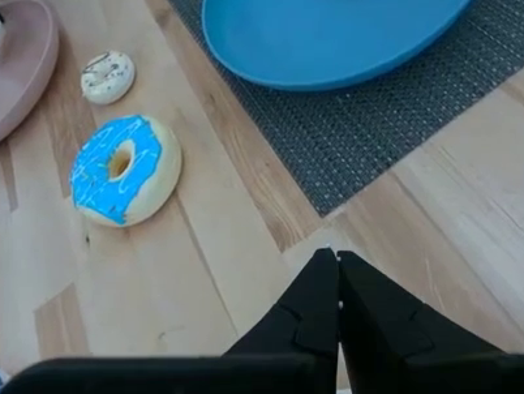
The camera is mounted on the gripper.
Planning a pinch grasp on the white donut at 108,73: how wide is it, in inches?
1.9 in.
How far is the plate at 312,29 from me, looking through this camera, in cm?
30.0 cm.
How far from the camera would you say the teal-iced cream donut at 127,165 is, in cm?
30.0 cm.
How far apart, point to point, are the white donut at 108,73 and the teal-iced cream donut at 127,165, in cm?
9.9 cm.
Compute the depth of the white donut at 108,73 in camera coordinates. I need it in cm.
34.9 cm.
